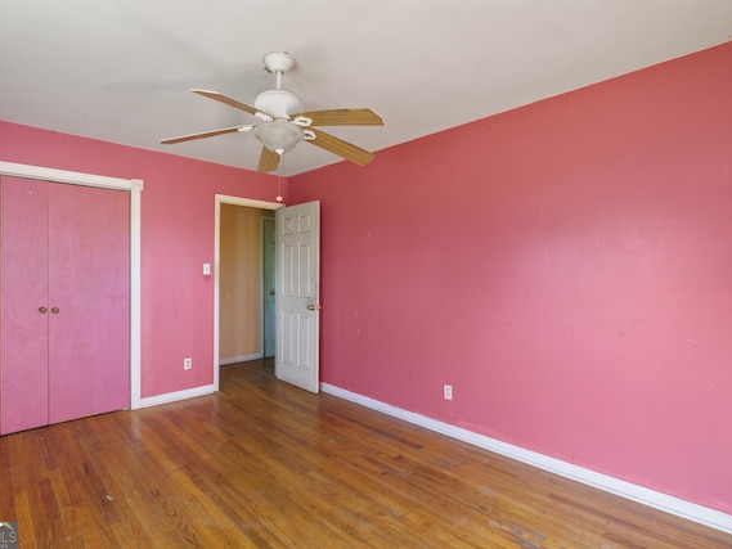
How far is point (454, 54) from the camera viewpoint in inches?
82.5

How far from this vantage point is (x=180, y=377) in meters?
3.86

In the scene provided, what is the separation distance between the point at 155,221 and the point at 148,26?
2250mm

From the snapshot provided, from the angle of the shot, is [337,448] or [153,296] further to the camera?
[153,296]

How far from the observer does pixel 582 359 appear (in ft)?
8.30

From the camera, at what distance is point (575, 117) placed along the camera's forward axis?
254cm

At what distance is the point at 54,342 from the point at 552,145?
4.19 metres

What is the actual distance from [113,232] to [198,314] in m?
1.14

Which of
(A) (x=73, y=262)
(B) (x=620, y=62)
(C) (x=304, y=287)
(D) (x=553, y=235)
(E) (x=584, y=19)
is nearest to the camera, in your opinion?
(E) (x=584, y=19)

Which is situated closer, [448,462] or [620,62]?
[620,62]

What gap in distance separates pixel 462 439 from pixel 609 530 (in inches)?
44.9

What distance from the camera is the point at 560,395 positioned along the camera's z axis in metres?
2.61

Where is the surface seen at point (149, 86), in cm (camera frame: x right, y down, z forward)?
(-138, -120, 236)

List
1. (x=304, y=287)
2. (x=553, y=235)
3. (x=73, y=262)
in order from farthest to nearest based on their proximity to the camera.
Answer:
(x=304, y=287) → (x=73, y=262) → (x=553, y=235)

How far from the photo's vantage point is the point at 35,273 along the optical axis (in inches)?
119

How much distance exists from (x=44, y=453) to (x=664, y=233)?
4.32 meters

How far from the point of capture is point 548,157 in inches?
104

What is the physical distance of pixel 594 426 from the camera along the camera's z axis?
248 cm

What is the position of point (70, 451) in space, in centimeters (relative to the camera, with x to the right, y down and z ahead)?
(-217, 130, 268)

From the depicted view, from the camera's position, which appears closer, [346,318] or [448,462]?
[448,462]

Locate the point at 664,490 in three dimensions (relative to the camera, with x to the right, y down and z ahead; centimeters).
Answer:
(168, 122, 225)

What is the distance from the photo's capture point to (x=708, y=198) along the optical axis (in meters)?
2.12

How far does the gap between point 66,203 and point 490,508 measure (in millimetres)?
3936
